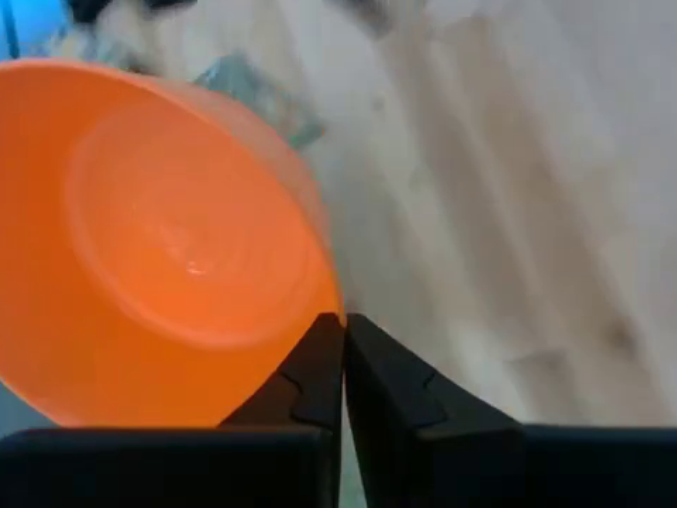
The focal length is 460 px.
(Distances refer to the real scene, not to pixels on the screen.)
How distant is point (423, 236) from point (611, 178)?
0.435ft

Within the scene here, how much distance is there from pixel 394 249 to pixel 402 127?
0.102 m

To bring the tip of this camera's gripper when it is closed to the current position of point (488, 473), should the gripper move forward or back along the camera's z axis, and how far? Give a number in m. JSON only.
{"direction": "back", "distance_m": 0.069}

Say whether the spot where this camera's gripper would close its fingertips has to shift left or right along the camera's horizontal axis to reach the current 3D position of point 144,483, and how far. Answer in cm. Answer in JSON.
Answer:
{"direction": "left", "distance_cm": 1.7}

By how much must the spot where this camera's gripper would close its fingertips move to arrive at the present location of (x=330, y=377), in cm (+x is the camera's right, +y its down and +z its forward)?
(-0.3, -0.1, -3.7)

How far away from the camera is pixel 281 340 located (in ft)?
0.468

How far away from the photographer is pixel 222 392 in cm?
13.9

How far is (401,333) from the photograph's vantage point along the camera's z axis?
37.7 centimetres

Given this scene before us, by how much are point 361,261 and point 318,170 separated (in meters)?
0.095

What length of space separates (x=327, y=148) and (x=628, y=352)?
0.277 m

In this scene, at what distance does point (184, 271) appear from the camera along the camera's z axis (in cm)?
14.8

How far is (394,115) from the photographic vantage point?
394mm

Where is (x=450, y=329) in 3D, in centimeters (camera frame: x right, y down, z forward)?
(8.6, 5.8, 36.1)

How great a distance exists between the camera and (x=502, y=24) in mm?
361

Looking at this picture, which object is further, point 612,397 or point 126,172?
point 612,397

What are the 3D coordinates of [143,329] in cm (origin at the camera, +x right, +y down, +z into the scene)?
(-6.7, 2.6, 15.1)

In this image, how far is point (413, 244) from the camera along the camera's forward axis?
378 millimetres

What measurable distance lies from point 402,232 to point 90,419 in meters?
0.290

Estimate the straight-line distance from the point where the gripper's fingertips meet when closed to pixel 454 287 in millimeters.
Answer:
267

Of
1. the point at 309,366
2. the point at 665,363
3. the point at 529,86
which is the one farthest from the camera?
the point at 529,86

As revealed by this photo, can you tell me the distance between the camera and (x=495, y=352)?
346mm

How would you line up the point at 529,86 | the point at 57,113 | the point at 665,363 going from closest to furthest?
the point at 57,113
the point at 665,363
the point at 529,86

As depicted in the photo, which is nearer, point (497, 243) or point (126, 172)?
point (126, 172)

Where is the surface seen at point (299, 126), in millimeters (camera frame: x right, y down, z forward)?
(-38, -121, 433)

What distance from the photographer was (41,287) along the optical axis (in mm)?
138

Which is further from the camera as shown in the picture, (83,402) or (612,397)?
(612,397)
